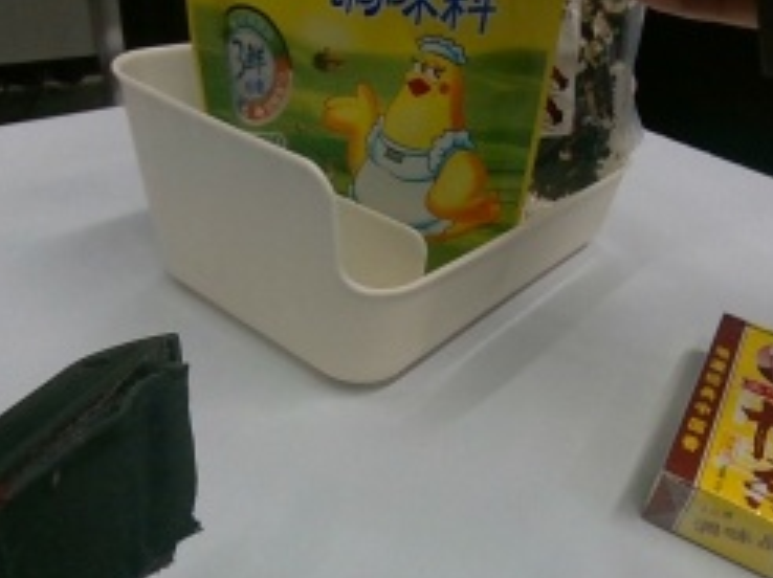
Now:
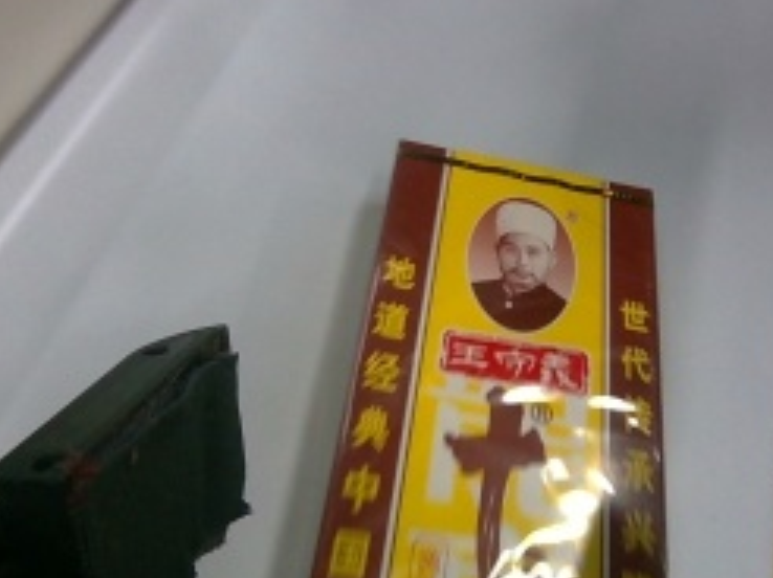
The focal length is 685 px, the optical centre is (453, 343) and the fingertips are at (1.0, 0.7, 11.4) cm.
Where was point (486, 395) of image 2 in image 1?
[761, 400]
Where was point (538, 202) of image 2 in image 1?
out of view
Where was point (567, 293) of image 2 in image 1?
out of view
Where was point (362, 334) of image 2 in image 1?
[701, 368]
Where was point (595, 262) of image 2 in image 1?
out of view
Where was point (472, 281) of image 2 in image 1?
[757, 365]
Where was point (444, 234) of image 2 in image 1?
[744, 347]
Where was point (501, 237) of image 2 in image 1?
[772, 355]
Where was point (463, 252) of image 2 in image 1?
[753, 355]
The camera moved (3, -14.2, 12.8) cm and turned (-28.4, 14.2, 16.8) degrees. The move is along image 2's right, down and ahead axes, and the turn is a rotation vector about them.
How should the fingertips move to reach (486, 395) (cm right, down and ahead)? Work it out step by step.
Same point in image 1: (761, 400)
Lens distortion: small
Corrected for the turn = (761, 400) rotated by (28.4, -14.2, -16.8) degrees = (548, -18)
Disparity in y = -18 - 395 = -413 px
Pixels from centre = -18 - 343 = -361 px
Depth = (focal length * move down - pixels from centre * move ahead) / disparity = (685 * (-14.2) - (-361) * 12.8) / (-413) = (-9727 - (-4620.8)) / (-413) = -5106.2 / (-413) = 12.4 cm
Right of the camera = (x - centre x) * depth / focal length = (486 - 453) * 12.4 / 685 = 0.6 cm
Down from the camera = (y - centre y) * depth / focal length = (395 - 343) * 12.4 / 685 = 0.9 cm
Offset = (right, down, depth) - fingertips = (0.6, 0.9, 12.4) - (1.0, 0.7, 11.4) = (-0.4, 0.2, 1.0) cm
If I closed now, would that point be between the fingertips? maybe
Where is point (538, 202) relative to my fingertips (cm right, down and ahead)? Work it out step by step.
Same point in image 1: out of view, so can't triangulate
Depth by eye ~ 14.7 cm
Right of the camera = (x - centre x) * depth / focal length = (538 - 453) * 14.7 / 685 = 1.8 cm
Down from the camera = (y - centre y) * depth / focal length = (202 - 343) * 14.7 / 685 = -3.0 cm
Offset = (right, down, depth) - fingertips = (1.8, -3.0, 14.7) - (1.0, 0.7, 11.4) = (0.8, -3.7, 3.3) cm
If I closed now, would that point be between the fingertips? no
